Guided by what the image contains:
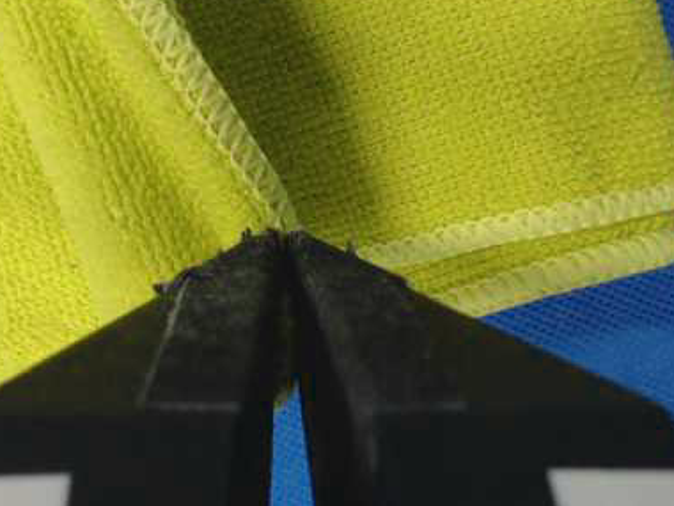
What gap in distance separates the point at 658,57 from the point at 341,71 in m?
0.052

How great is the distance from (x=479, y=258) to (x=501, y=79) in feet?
0.099

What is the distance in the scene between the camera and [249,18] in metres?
0.194

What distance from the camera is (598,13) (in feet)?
0.630

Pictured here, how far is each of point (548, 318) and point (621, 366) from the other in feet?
0.051

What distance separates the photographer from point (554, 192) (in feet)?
0.631

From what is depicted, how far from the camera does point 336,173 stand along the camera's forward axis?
19.6 cm

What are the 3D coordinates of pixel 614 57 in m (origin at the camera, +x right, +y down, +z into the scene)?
(0.046, -0.032, 0.193)

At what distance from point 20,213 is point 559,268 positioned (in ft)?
0.300

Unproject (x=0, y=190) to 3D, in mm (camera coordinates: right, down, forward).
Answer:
(-58, -11, 196)

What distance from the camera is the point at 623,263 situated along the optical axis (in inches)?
7.56

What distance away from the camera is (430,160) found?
19.3 centimetres

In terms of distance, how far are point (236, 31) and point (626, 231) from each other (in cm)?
7.3

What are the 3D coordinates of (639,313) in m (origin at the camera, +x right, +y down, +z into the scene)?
(0.055, 0.011, 0.214)

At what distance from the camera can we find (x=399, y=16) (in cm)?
19.3

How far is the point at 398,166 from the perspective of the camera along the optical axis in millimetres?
195

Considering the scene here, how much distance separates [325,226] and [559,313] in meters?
0.049

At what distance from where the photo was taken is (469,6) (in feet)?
0.631
